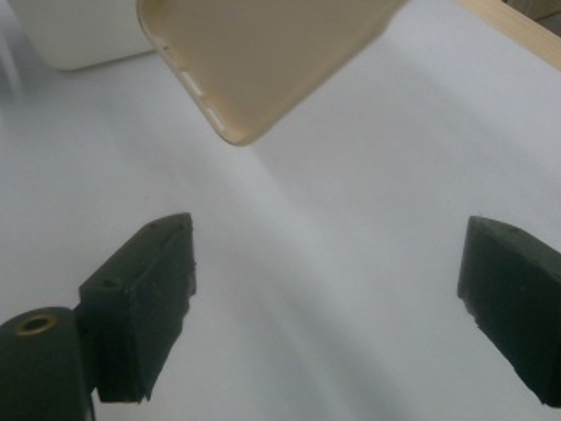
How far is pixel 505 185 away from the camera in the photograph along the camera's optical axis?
0.24 m

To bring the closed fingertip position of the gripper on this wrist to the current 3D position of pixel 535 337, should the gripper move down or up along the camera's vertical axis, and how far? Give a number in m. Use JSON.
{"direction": "down", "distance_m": 0.017}

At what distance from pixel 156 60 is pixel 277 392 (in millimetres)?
252

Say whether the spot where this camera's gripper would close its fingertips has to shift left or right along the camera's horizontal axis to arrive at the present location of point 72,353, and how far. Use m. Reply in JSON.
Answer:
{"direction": "left", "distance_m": 0.044}

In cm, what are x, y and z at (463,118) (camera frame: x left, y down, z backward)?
(-13.6, -6.8, -27.7)

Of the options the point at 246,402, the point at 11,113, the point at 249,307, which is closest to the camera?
the point at 246,402

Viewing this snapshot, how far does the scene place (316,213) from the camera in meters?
0.23

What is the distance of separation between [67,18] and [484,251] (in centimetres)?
28.3

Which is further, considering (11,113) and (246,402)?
(11,113)

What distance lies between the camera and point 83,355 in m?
0.07

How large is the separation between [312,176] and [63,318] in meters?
0.19

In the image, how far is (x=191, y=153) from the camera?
0.25 m

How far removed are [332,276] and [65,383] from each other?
162 millimetres

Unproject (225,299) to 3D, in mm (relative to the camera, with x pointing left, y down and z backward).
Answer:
(28, 45, -195)

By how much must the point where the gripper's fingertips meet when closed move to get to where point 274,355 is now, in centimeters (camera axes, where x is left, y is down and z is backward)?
(1.5, 6.2, -6.9)

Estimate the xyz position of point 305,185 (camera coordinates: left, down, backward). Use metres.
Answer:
(-0.016, -0.016, -0.237)

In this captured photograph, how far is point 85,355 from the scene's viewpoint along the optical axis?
7.0 centimetres

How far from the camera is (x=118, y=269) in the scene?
73 millimetres

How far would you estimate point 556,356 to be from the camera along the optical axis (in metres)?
0.07

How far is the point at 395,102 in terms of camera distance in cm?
28.3

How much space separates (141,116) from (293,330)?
17.6cm

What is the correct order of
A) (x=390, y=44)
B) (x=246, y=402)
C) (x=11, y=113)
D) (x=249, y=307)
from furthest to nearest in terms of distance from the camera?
(x=390, y=44) → (x=11, y=113) → (x=249, y=307) → (x=246, y=402)

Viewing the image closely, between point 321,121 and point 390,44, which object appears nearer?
point 321,121

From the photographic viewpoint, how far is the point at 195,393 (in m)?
0.17

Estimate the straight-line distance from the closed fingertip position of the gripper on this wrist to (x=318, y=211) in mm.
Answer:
115

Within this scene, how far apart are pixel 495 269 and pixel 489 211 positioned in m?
0.17
